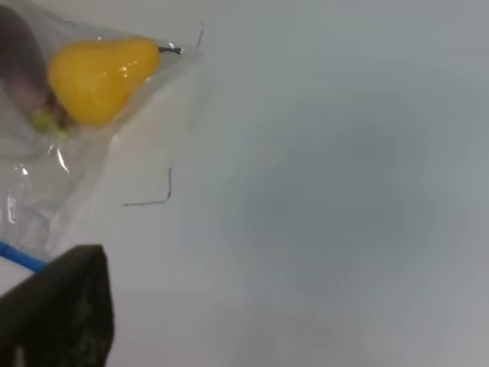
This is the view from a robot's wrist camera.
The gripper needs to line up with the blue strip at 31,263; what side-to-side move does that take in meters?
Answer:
0.208 left
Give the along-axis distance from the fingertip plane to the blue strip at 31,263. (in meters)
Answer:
0.269
